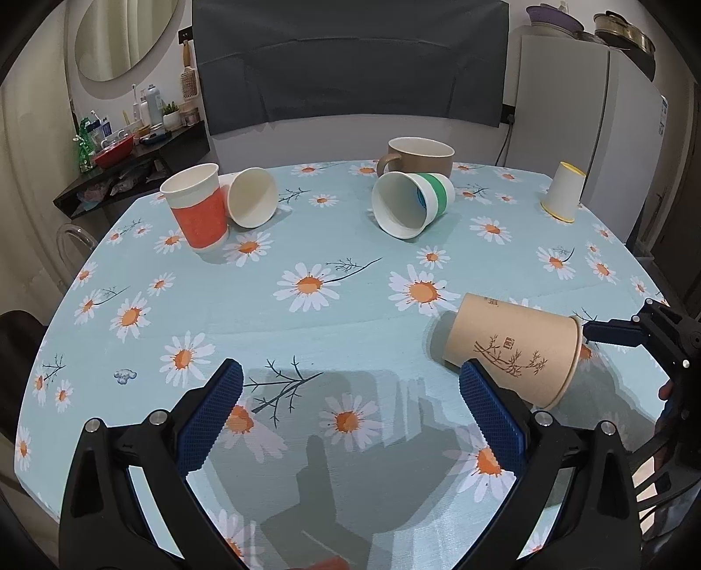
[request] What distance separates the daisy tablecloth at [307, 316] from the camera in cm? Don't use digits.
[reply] Twenty-two centimetres.
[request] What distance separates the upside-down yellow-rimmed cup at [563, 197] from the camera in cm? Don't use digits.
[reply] Thirty-three centimetres.
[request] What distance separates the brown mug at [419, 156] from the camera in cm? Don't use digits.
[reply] Thirty-two centimetres.
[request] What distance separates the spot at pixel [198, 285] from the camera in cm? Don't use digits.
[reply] Twenty-five centimetres.
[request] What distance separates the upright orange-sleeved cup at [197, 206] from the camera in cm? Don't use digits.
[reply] Twenty-four centimetres.
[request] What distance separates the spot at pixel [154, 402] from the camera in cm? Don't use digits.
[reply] Sixteen centimetres.
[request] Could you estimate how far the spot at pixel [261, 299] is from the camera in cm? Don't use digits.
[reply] Twenty-four centimetres.
